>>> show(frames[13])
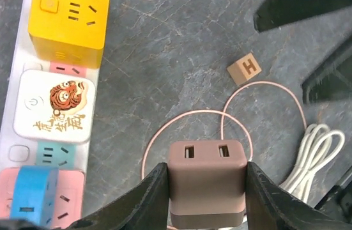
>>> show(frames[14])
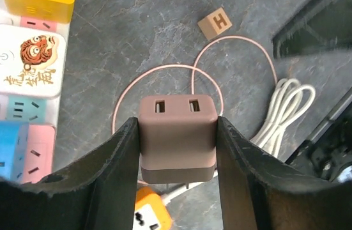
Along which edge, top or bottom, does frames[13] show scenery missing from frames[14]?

Top.

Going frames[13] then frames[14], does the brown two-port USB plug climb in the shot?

Yes.

